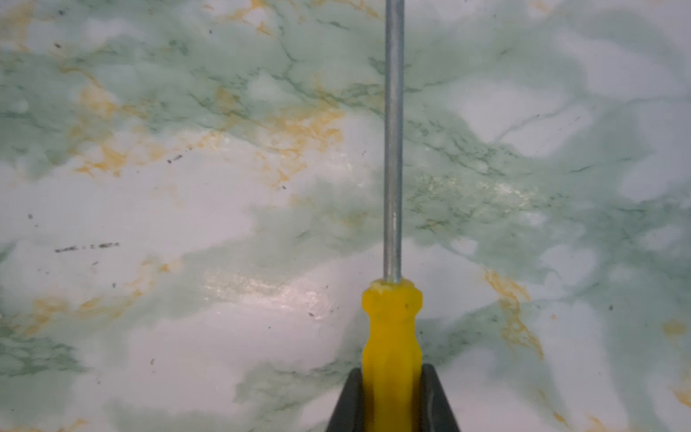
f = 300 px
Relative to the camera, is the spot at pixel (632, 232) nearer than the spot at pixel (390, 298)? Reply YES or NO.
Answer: NO
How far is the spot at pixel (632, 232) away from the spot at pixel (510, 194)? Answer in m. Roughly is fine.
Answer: Around 0.05 metres
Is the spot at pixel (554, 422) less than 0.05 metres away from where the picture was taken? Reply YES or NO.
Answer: NO
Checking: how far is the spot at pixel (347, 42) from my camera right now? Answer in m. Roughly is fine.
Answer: Around 0.11 metres
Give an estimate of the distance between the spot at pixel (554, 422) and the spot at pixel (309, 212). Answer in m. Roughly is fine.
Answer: Around 0.13 metres
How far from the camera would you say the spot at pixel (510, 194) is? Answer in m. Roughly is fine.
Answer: Around 0.11 metres
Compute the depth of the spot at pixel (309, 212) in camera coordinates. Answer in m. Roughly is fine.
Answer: Around 0.12 metres
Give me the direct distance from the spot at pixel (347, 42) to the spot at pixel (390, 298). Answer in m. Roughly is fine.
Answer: Around 0.09 metres
